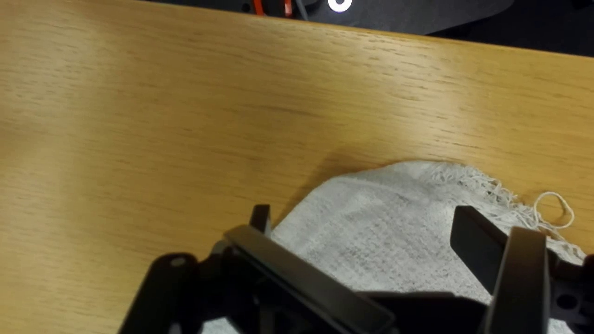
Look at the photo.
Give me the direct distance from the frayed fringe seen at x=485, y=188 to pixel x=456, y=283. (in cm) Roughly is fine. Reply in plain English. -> approx 6 centimeters
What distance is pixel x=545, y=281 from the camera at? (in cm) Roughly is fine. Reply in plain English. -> About 9 centimeters.
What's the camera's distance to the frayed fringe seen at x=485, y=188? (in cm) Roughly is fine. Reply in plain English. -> Depth: 19 centimeters.
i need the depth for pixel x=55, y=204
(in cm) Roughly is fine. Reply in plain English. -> Roughly 21 centimeters.
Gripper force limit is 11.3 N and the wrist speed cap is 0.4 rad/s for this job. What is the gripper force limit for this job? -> The gripper force limit is 11.3 N.
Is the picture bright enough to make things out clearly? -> Yes, fairly well lit
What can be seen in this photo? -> Wooden surface, pale cloth, loose threads, gripper fingers, dark background items
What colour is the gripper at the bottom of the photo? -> The gripper is black.
